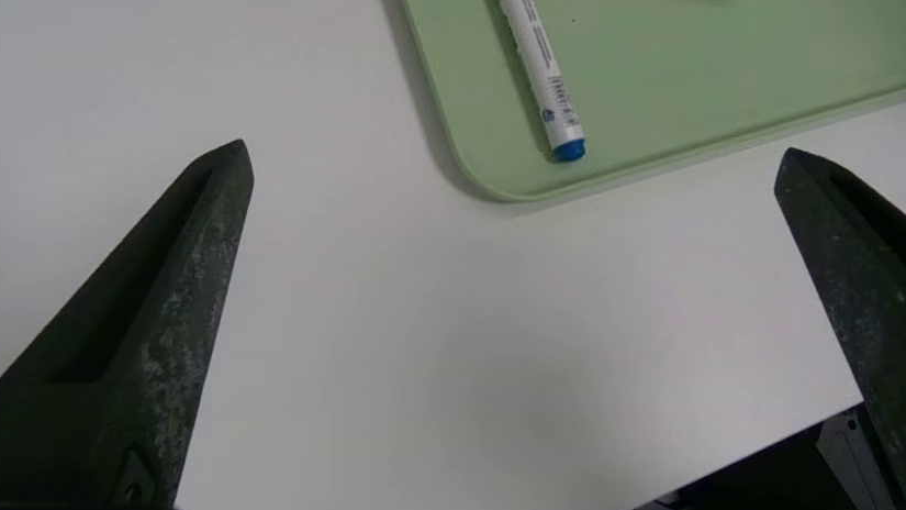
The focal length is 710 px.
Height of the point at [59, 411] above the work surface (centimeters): 22.6
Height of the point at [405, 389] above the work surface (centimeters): 0.0
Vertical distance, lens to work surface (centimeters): 30.8
